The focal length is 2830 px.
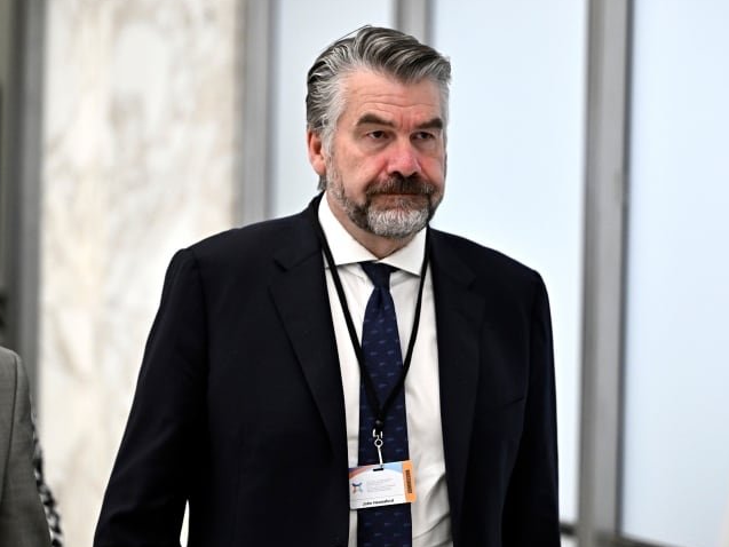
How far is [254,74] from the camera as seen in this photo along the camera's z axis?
15.0 metres

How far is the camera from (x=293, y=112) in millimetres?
14594

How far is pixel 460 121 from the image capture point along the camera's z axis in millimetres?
11623

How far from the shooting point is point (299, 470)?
5884 millimetres

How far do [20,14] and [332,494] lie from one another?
12.1m

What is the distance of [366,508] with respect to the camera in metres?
5.88

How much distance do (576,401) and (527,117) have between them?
116 cm

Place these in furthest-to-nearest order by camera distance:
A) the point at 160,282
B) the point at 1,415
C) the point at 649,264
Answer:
the point at 160,282
the point at 649,264
the point at 1,415

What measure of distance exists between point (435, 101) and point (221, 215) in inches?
344

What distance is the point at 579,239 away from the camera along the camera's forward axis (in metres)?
10.4

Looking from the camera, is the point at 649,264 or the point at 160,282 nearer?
the point at 649,264

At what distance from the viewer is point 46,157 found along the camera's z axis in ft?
54.4

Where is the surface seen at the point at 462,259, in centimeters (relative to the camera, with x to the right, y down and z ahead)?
(23, -3, 661)

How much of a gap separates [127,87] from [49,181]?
152 centimetres

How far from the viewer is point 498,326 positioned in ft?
21.2

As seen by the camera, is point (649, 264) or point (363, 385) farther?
point (649, 264)

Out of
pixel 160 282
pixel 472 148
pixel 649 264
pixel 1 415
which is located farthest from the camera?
pixel 160 282

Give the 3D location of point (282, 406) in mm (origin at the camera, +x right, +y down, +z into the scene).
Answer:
(-174, 281, 5981)

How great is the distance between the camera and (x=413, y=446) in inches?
239

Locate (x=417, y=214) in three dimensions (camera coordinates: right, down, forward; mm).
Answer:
(114, -127, 6125)

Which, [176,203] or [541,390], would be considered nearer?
[541,390]

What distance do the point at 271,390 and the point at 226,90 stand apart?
9137 mm

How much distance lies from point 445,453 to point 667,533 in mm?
3667
